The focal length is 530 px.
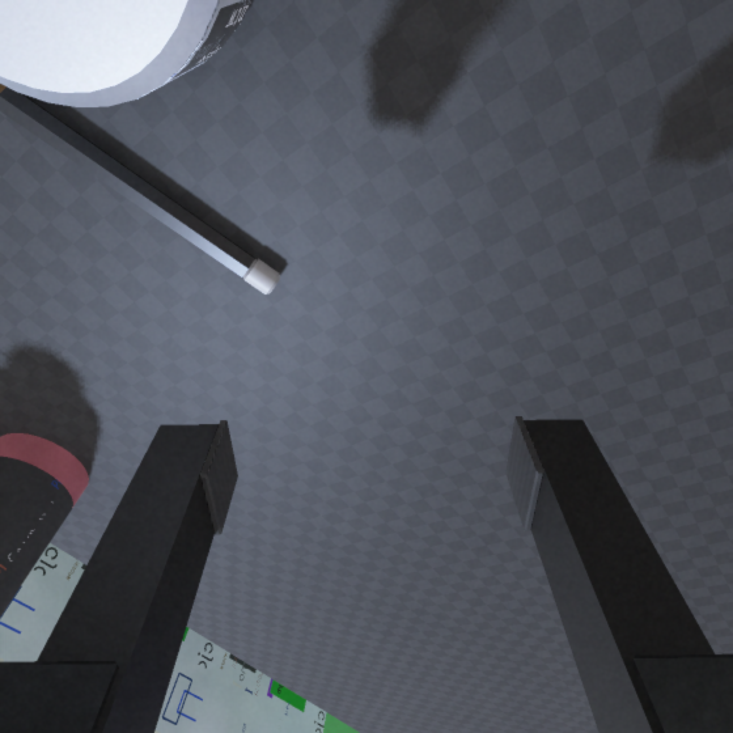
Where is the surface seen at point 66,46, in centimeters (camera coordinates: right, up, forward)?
(-6.3, 6.8, 11.1)

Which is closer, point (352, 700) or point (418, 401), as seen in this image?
point (418, 401)

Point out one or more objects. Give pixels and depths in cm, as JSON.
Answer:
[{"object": "pencil", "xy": [135, 189], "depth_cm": 16.0}]

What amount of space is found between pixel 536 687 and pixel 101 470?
12.88 inches

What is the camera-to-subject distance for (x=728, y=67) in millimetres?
127

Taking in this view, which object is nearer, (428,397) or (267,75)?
(267,75)

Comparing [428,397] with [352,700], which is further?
[352,700]

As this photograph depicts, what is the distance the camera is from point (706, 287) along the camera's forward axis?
6.42 inches

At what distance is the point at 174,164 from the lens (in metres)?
0.161

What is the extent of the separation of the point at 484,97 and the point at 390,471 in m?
0.159

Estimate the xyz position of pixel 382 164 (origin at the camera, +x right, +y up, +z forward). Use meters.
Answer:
(0.005, 0.059, 0.153)

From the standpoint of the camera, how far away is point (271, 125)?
0.492 feet

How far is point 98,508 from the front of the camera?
0.299 meters

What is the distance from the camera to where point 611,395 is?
0.642 ft

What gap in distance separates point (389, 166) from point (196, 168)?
5.9 cm

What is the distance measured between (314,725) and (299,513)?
0.699m

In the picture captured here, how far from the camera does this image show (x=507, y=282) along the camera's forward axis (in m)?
0.172

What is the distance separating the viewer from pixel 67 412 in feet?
0.811
